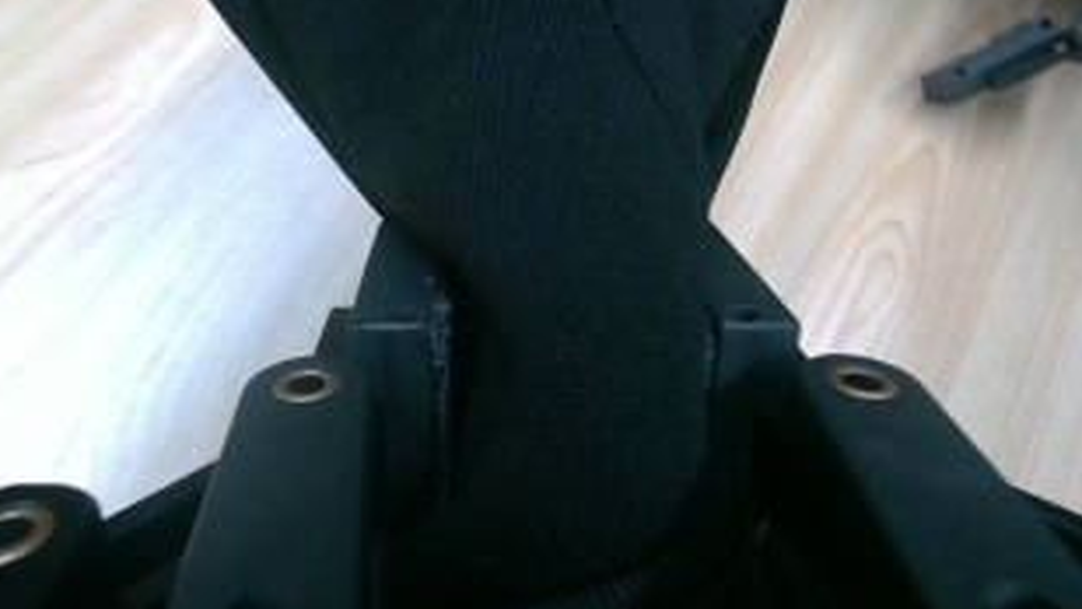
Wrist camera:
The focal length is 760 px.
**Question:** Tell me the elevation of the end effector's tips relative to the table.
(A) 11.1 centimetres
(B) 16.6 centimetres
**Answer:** (A)

